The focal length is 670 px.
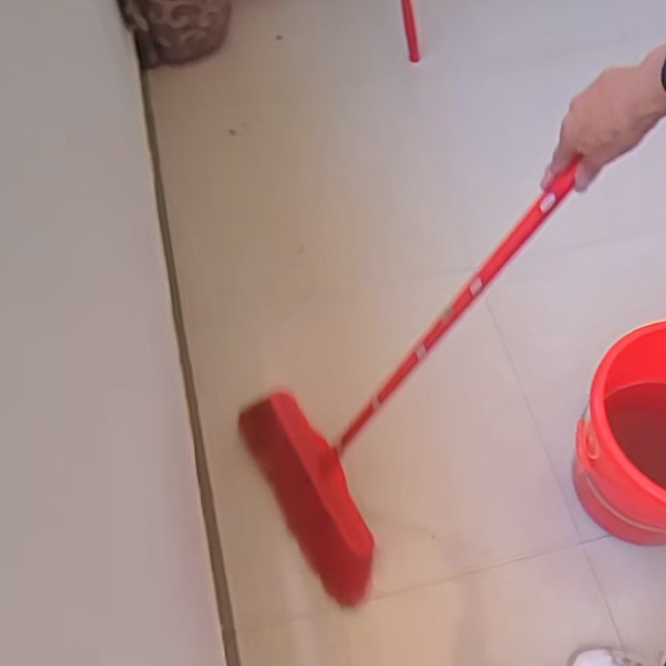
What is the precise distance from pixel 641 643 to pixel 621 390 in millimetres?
395

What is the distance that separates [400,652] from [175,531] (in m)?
1.22

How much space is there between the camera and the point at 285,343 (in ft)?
4.50

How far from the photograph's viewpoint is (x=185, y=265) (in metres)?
1.38

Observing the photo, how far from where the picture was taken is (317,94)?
1.59 m

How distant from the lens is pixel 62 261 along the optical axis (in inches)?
54.58

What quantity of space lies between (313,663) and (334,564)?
991 mm

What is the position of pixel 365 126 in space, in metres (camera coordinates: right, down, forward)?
(0.079, -0.462, 1.602)

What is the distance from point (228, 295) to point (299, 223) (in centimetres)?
21.5

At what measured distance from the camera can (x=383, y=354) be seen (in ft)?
4.58

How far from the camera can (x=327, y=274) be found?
1382mm

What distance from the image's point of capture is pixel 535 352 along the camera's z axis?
48.22 inches

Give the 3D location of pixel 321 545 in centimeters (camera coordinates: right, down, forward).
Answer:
(-1.7, 32.4, 99.5)

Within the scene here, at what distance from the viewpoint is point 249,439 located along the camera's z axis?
107.2cm

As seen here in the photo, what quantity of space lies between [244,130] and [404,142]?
36.7 centimetres

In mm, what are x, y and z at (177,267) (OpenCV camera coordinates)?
(-299, -120, 1371)

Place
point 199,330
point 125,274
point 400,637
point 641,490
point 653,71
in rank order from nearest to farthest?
point 653,71 < point 641,490 < point 199,330 < point 125,274 < point 400,637

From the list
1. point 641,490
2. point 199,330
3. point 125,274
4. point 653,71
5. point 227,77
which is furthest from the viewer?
point 227,77

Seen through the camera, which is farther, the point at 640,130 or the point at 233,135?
the point at 233,135

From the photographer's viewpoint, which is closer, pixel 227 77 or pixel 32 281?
pixel 32 281

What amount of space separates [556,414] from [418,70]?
89.3cm

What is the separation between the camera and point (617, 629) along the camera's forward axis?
964mm

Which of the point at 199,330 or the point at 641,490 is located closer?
the point at 641,490
